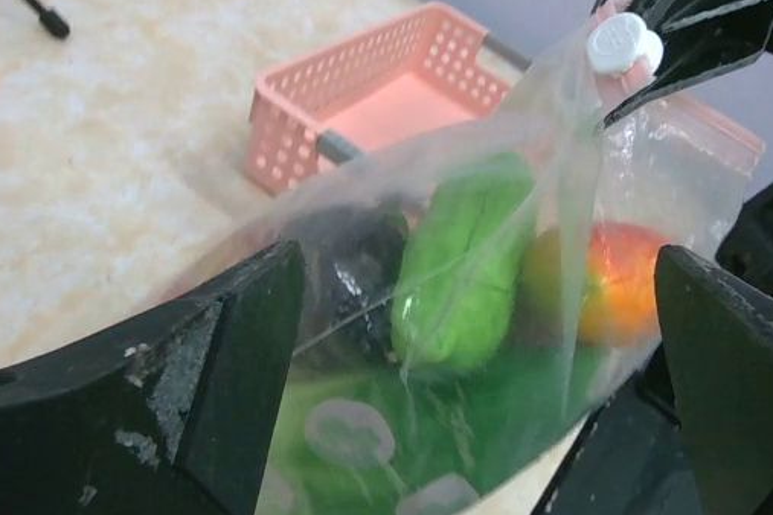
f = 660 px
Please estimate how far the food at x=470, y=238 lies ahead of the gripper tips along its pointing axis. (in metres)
0.021

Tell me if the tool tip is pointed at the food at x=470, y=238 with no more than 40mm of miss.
yes

